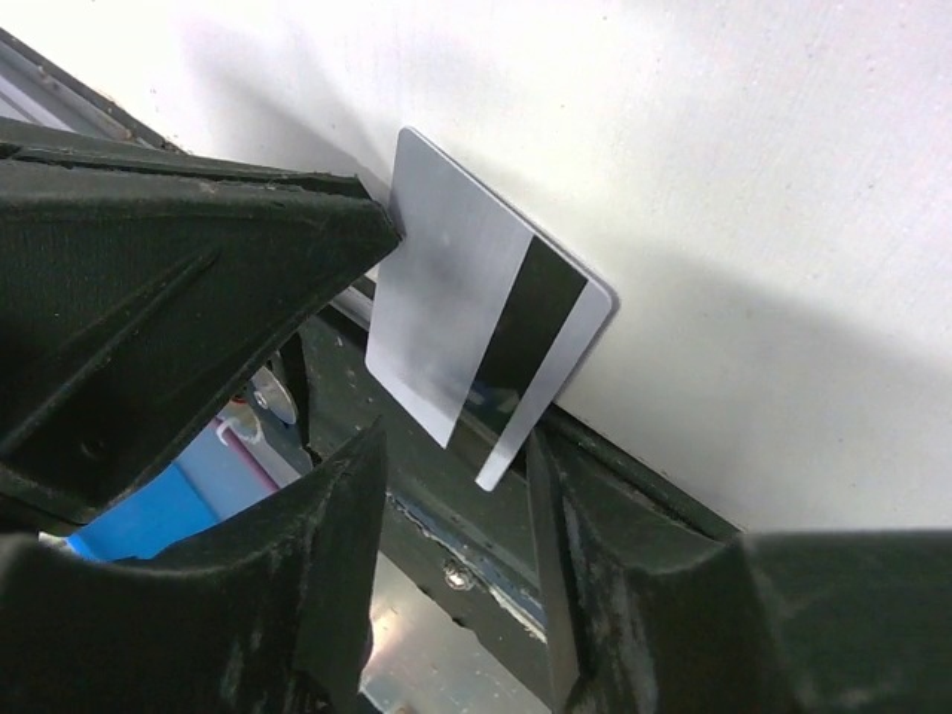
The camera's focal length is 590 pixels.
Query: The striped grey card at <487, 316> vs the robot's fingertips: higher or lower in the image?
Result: higher
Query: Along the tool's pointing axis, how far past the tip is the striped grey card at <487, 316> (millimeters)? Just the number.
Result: 7
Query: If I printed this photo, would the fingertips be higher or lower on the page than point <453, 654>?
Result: higher
